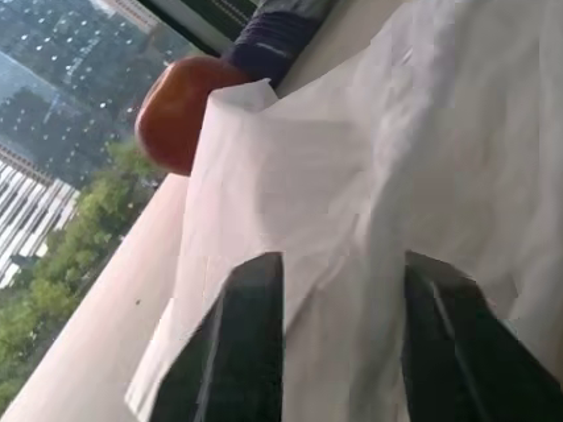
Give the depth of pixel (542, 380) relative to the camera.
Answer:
I'd estimate 62 mm.
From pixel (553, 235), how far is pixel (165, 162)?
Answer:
It's about 372 mm.
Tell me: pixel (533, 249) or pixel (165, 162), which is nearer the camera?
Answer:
pixel (533, 249)
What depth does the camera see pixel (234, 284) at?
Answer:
80 mm or so.
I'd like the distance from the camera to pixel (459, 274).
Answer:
Roughly 80 mm from the viewpoint.
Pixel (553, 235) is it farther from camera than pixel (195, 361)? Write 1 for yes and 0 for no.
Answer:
1
